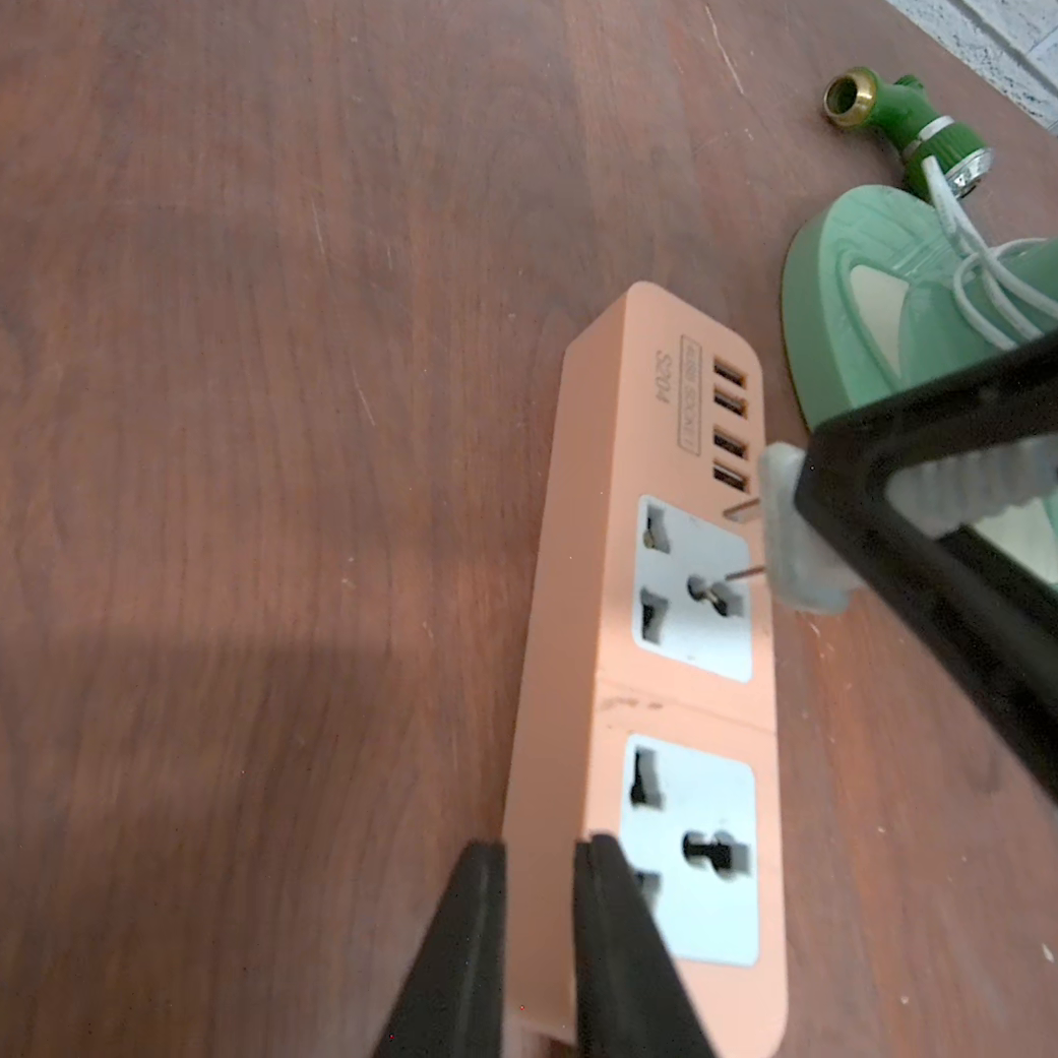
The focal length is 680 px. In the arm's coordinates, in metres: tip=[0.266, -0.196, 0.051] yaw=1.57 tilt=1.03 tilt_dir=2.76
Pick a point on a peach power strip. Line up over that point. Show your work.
Peach power strip: pixel (599, 517)
Where the gripper would land: (425, 843)
Error right in the image ~ 0.024 m
Error up in the image ~ 0.058 m
Image right, in the arm's axes = (cos(yaw), sin(yaw)) = (cos(1.57), sin(1.57)) = (0.001, 1.000)
Image up, in the arm's axes = (-sin(yaw), cos(yaw)) = (-1.000, 0.001)
Move = error right * image right + error up * image up = 0.024 * (0.001, 1.000) + 0.058 * (-1.000, 0.001) = (-0.058, 0.024) m
Target = tip + move = (0.266, -0.196) + (-0.058, 0.024) = (0.208, -0.172) m
Length of the move = sqrt((-0.058)**2 + 0.024**2) = 0.063 m
Lined up already (within 0.02 m)? 0.063 >= 0.02, so no
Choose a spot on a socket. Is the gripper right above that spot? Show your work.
Socket: pixel (695, 595)
Where the gripper would land: (425, 843)
Error right in the image ~ 0.047 m
Error up in the image ~ 0.045 m
Image right, in the arm's axes = (cos(yaw), sin(yaw)) = (cos(1.57), sin(1.57)) = (0.001, 1.000)
Image up, in the arm's axes = (-sin(yaw), cos(yaw)) = (-1.000, 0.001)
Move = error right * image right + error up * image up = 0.047 * (0.001, 1.000) + 0.045 * (-1.000, 0.001) = (-0.045, 0.047) m
Target = tip + move = (0.266, -0.196) + (-0.045, 0.047) = (0.221, -0.149) m
Length of the move = sqrt((-0.045)**2 + 0.047**2) = 0.065 m
Lined up (within 0.02 m)? 0.065 >= 0.02, so no
